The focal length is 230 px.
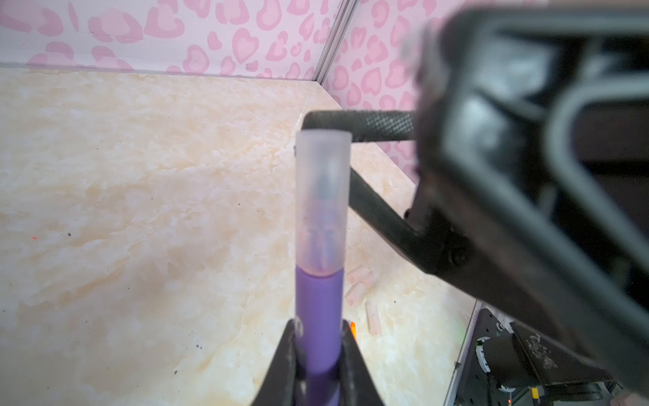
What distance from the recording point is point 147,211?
0.952ft

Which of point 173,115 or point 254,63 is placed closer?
point 173,115

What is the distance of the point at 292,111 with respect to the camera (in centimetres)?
58.6

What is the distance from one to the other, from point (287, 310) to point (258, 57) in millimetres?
598

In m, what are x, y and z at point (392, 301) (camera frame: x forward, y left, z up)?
(0.372, -0.126, -0.152)

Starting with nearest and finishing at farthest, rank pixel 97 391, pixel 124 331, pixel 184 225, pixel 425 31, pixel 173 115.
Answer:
pixel 97 391 → pixel 124 331 → pixel 184 225 → pixel 173 115 → pixel 425 31

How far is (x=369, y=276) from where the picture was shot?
1.250 feet

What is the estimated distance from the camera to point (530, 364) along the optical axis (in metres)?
0.306

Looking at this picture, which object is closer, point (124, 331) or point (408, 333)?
point (124, 331)

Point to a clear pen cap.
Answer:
(323, 196)

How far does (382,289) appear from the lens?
378mm

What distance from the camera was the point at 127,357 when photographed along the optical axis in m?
0.208

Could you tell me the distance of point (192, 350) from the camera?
23.0 cm

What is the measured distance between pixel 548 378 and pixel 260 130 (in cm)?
57.0

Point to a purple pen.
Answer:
[318, 309]

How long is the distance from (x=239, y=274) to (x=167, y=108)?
31.8cm

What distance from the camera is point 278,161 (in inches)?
17.77

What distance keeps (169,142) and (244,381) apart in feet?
1.098

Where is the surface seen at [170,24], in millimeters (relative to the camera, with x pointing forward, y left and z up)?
(440, 282, 324)
